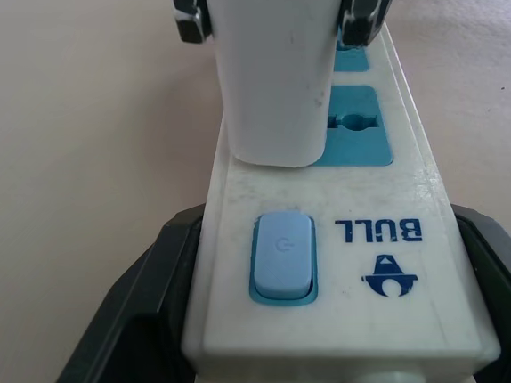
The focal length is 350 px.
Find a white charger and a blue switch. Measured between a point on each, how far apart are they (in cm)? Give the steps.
White charger: pixel (271, 70), depth ≈ 6.9 cm
Blue switch: pixel (283, 256), depth ≈ 7.0 cm
Difference across the image ≈ 3.6 cm
Depth difference = 7.0 - 6.9 = 0.1 cm
Straight-line distance = √(difference across the image² + depth difference²) = √(3.6² + 0.1²) = 3.6 cm
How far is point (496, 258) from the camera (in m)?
0.068
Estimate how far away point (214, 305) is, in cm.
6.7
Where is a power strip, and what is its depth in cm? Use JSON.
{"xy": [392, 267], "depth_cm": 7.1}
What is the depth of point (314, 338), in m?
0.063
